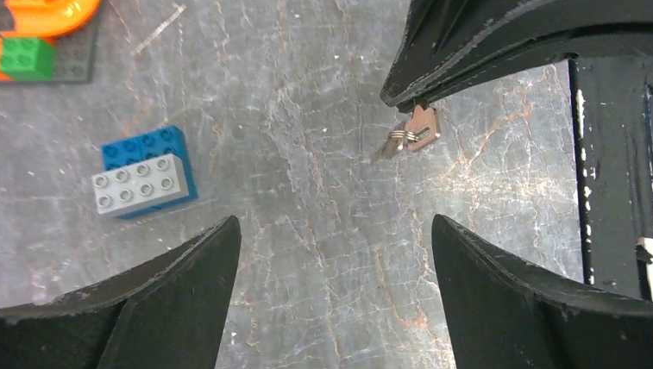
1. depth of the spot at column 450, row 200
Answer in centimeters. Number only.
31.8
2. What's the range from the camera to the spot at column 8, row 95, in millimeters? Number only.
353
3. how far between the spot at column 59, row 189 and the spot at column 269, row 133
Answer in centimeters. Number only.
19.1
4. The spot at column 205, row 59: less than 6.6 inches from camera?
nope
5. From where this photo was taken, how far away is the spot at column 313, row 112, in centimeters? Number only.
33.7
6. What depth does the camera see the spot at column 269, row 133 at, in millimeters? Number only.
336
